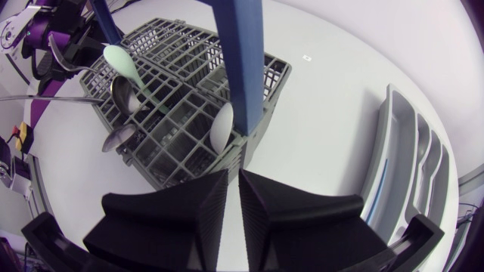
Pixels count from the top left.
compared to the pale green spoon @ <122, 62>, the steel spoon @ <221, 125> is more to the right in this shot.
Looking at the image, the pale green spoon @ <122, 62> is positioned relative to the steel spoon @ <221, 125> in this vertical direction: up.
